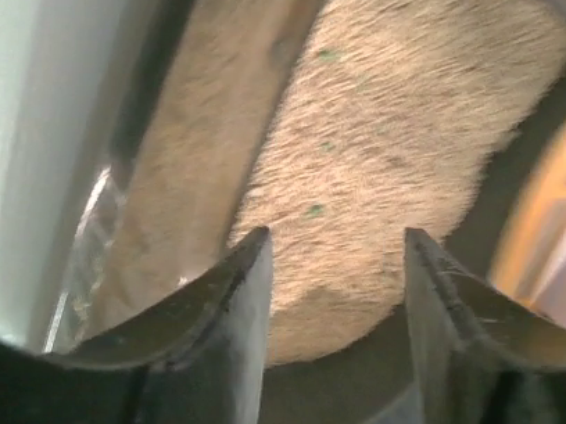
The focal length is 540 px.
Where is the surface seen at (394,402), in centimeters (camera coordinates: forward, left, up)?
(34.1, -7.1, -12.0)

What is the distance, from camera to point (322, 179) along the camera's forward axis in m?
0.267

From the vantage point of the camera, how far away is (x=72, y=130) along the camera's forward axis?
205mm

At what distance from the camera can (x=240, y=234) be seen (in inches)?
10.09

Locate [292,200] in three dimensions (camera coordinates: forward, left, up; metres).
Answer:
(0.262, -0.005, 0.006)

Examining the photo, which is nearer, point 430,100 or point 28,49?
point 28,49

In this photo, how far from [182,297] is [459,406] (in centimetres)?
5.0

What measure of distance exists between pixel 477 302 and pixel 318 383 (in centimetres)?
28.4

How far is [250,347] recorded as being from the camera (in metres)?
0.113

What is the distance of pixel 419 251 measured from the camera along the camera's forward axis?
122 mm

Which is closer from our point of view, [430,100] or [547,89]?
[430,100]

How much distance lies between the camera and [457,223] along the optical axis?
349mm

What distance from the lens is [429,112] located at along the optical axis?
0.932ft

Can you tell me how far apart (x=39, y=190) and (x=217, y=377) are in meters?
0.155

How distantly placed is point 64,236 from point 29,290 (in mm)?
29

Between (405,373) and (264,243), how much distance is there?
0.797 ft

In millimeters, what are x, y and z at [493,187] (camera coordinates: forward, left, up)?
(333, -134, 15)

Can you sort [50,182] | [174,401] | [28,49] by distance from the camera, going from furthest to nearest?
1. [50,182]
2. [28,49]
3. [174,401]

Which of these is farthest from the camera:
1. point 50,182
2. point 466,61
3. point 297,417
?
point 297,417

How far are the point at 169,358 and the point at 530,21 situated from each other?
0.279 meters

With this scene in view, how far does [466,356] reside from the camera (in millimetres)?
72

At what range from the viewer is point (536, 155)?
1.031 ft
